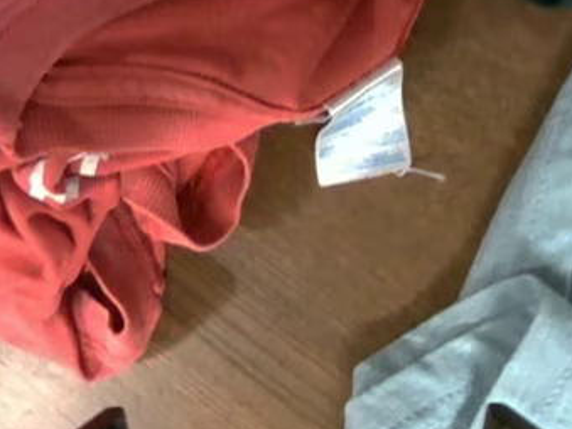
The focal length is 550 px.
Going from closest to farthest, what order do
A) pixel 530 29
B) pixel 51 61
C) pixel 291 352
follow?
pixel 51 61 < pixel 530 29 < pixel 291 352

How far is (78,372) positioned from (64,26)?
0.124 meters

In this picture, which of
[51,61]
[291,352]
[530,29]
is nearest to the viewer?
[51,61]

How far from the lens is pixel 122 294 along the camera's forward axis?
0.192 meters

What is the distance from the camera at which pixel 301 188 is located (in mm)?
195

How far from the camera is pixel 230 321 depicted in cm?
20.4

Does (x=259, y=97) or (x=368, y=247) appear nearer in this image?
(x=259, y=97)

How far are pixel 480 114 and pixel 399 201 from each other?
0.038 m

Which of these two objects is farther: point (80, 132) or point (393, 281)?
point (393, 281)

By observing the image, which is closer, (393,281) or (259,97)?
(259,97)

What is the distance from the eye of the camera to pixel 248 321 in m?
0.202

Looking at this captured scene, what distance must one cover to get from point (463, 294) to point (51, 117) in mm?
134

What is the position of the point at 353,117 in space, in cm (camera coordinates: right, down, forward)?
(2.2, -3.1, 17.6)

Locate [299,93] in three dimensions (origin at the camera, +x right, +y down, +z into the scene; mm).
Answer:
(4, -34, 158)

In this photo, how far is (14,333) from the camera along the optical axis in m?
0.207

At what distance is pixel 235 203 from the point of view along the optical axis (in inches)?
7.53

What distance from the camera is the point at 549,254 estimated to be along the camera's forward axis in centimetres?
16.7

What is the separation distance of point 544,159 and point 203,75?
0.345ft

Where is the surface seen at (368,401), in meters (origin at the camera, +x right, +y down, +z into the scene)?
(0.028, 0.063, 0.180)

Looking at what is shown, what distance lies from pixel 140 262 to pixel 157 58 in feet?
0.260

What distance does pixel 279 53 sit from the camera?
0.154m

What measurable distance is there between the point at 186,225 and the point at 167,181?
2.4 cm

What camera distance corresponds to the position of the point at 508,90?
17.3 centimetres
